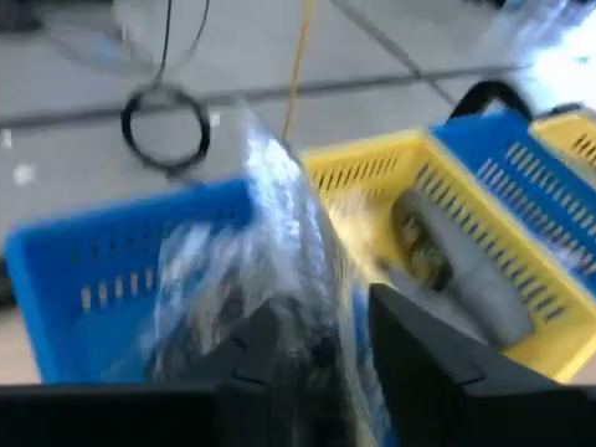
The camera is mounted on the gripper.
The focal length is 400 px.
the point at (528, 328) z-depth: 20.9 centimeters
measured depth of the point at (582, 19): 406.7 centimeters
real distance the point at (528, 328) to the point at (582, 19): 518.2 centimeters
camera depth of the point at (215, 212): 17.7 centimeters
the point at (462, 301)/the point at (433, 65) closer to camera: the point at (462, 301)
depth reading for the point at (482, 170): 34.3 centimeters
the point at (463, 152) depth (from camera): 31.0 centimeters
